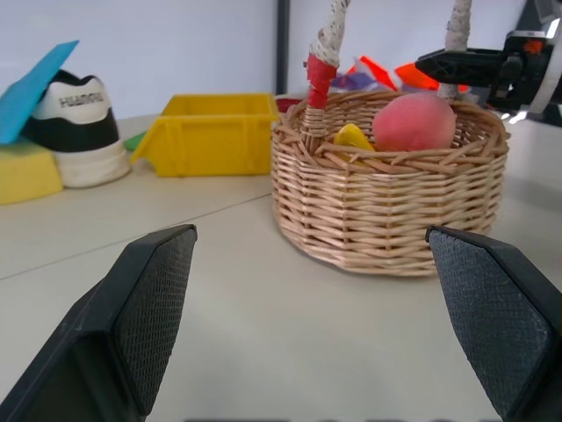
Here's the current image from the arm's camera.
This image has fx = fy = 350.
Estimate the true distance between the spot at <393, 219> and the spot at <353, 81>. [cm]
54.9 cm.
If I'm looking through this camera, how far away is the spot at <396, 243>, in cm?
24.3 cm.
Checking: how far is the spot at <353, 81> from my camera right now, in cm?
70.8 cm.
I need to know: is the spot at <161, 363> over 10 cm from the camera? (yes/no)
No.
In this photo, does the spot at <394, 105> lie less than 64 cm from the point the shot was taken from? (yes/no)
Yes.
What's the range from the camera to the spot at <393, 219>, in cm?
23.6 cm.
